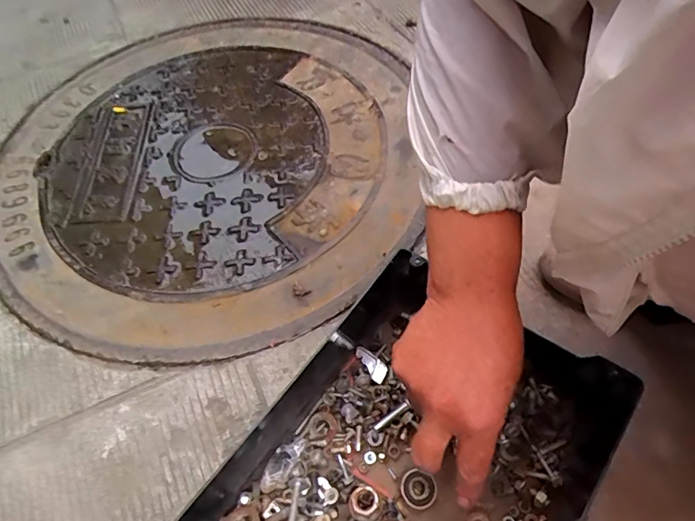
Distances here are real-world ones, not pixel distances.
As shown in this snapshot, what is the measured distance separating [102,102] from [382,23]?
441mm

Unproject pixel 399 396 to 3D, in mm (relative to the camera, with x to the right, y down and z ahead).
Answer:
(47, 121, 421)

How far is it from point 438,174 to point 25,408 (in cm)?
43.6

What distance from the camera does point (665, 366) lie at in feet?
1.44

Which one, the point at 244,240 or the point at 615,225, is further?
the point at 244,240

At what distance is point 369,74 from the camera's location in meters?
0.69

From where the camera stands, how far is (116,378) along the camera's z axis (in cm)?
45.8

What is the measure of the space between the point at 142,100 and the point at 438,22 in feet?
1.76

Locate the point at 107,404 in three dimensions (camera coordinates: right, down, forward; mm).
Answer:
(-225, 135, 445)

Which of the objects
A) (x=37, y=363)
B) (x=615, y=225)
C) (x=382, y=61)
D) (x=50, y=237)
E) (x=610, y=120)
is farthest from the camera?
(x=382, y=61)

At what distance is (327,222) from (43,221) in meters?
0.35

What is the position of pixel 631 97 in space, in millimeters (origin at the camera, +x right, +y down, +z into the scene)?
(108, -62, 179)

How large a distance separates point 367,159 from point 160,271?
284 millimetres

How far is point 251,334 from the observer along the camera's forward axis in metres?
0.48

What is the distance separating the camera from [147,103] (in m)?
0.68

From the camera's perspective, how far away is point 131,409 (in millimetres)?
440

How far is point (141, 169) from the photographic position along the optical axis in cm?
61.5

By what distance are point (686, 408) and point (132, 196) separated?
63.1 cm

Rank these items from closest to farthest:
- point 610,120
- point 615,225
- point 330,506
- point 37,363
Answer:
point 610,120 < point 615,225 < point 330,506 < point 37,363

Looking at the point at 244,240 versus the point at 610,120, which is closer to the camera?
the point at 610,120

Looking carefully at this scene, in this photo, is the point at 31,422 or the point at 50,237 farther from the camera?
the point at 50,237

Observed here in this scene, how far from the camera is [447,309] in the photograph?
1.007 feet

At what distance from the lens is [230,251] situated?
0.54 meters
